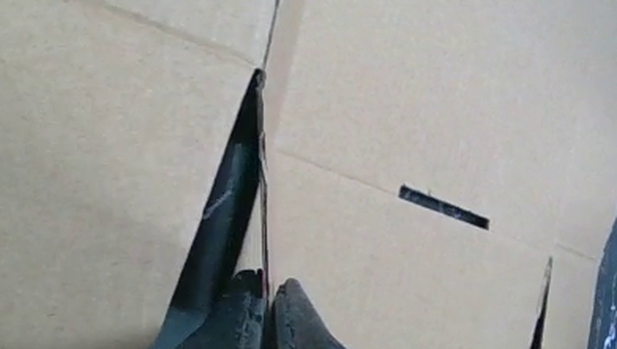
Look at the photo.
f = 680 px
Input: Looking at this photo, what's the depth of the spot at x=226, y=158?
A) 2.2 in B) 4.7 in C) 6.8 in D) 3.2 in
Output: C)
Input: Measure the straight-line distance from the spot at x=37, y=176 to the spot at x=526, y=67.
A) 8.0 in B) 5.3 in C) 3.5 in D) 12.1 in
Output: A)
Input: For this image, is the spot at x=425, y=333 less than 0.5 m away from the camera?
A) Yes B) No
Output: A)
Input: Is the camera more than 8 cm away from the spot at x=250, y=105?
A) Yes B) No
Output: A)
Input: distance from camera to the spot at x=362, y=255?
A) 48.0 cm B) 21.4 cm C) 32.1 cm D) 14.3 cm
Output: B)
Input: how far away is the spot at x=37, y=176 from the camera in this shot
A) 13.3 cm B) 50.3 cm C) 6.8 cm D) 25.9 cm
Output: A)
